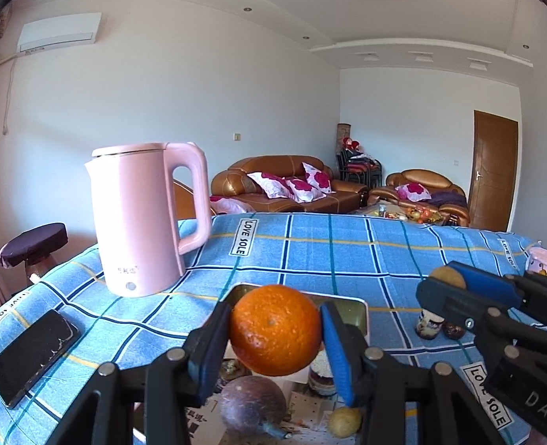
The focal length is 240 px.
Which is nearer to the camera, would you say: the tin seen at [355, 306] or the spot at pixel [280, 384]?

the spot at pixel [280, 384]

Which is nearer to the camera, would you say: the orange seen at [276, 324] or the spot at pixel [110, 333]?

the orange seen at [276, 324]

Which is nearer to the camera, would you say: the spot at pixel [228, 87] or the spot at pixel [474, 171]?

the spot at pixel [228, 87]

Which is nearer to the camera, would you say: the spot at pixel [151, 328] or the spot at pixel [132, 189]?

the spot at pixel [151, 328]

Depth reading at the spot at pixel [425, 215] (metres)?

1.746 meters

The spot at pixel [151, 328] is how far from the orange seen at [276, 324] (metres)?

0.215 meters

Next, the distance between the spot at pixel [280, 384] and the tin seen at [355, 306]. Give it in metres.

0.112 meters

